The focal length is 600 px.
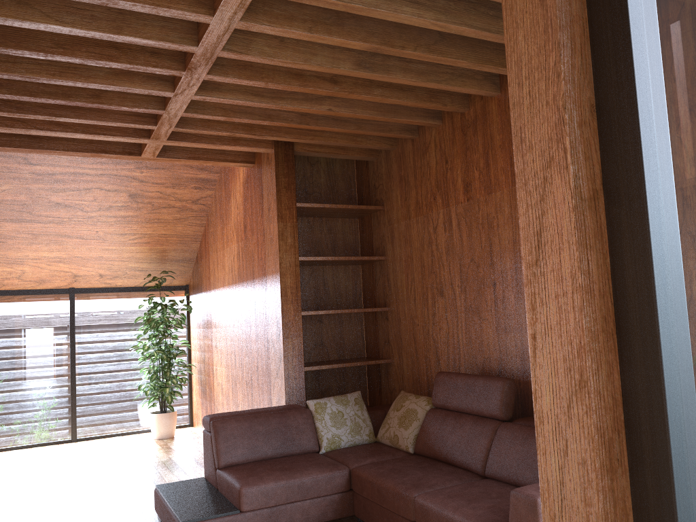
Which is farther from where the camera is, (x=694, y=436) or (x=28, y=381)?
(x=28, y=381)

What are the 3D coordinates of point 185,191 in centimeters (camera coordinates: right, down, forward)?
(-159, -67, 555)

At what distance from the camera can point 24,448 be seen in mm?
5872

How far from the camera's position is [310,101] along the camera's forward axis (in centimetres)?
342

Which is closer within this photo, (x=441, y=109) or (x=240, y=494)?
(x=240, y=494)

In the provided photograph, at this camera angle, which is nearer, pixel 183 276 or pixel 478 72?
pixel 478 72

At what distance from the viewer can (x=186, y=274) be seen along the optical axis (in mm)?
6579

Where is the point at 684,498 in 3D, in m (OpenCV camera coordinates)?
(0.38, 0.27, 0.70)

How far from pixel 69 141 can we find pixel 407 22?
260 centimetres

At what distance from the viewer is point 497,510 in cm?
238

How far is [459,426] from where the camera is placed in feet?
10.4

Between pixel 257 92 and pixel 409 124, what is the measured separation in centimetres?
118

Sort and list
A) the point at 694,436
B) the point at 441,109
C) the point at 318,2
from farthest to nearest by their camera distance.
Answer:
1. the point at 441,109
2. the point at 318,2
3. the point at 694,436

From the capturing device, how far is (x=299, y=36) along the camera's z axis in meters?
2.53

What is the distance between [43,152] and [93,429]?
3364 millimetres

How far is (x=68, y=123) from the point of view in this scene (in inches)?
142

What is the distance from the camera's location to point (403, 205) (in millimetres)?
4261

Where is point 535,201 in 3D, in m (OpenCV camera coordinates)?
(0.24, -0.08, 0.81)

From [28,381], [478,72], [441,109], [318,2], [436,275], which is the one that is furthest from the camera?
[28,381]

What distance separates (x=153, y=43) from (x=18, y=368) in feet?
15.3

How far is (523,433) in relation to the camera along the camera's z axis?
2.79m

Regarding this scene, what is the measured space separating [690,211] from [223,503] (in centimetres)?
293

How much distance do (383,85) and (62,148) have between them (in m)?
2.19
